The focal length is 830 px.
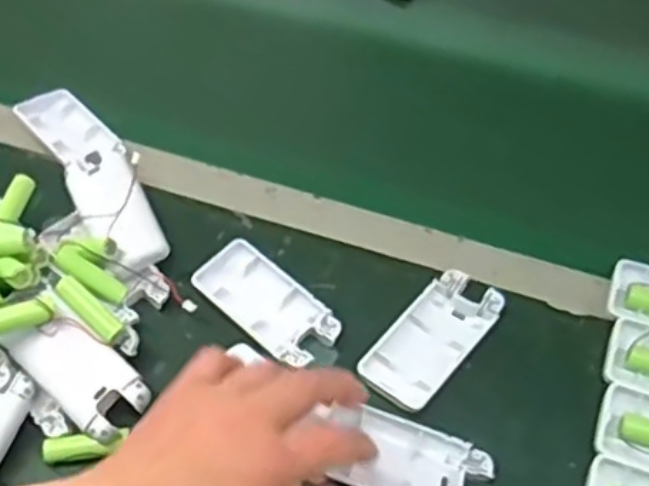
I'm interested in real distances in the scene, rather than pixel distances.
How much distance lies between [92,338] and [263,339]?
0.104 m

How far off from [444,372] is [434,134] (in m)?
0.224

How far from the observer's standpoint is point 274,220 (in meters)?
0.572

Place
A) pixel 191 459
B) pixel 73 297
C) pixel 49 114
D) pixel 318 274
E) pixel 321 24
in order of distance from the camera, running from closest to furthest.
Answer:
1. pixel 191 459
2. pixel 73 297
3. pixel 318 274
4. pixel 49 114
5. pixel 321 24

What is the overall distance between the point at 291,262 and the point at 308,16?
0.837ft

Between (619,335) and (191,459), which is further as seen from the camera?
(619,335)

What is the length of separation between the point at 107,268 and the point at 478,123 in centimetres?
30.6

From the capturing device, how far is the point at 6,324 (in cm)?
45.3

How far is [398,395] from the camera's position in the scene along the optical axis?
0.487 metres

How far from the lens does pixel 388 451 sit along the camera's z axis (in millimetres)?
458

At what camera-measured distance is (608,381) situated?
49.3 centimetres

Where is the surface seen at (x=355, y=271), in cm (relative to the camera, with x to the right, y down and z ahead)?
(2.0, 1.9, 54.6)

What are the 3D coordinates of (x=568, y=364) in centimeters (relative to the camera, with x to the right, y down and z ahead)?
(14.6, 7.4, 51.3)

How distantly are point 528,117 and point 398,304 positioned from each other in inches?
8.29

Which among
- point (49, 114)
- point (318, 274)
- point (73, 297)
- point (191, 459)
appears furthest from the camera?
point (49, 114)

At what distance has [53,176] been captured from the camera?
57.1cm

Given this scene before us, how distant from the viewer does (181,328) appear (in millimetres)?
514

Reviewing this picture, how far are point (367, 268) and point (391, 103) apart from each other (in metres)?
0.171

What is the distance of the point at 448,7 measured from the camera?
715 mm

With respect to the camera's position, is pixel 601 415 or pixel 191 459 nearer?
pixel 191 459

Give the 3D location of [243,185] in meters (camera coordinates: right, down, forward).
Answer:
(-0.058, -0.040, 0.587)

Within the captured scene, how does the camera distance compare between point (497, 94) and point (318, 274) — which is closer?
point (318, 274)

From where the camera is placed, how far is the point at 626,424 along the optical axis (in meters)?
0.481
